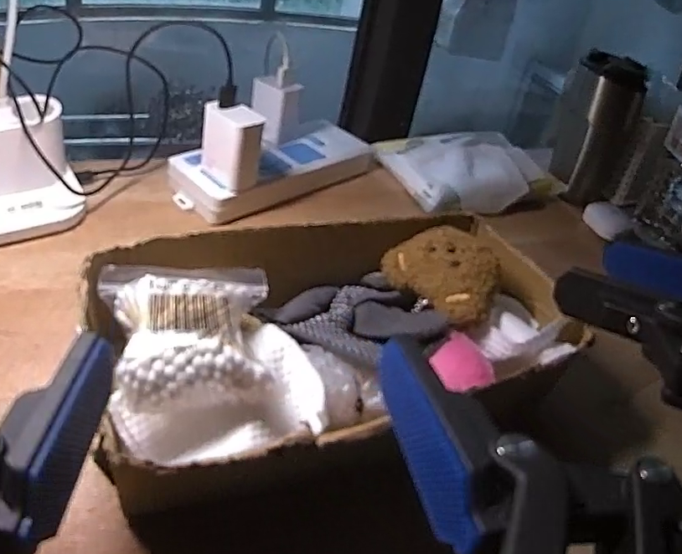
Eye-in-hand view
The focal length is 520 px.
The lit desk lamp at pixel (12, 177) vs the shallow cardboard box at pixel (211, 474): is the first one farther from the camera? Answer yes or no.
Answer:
yes
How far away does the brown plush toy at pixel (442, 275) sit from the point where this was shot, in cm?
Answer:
about 29.0cm
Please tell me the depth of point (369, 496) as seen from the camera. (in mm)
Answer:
about 245mm
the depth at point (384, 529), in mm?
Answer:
about 233mm
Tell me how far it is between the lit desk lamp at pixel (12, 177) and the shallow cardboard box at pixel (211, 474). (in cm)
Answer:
about 27.7cm
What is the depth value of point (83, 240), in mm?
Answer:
about 333mm
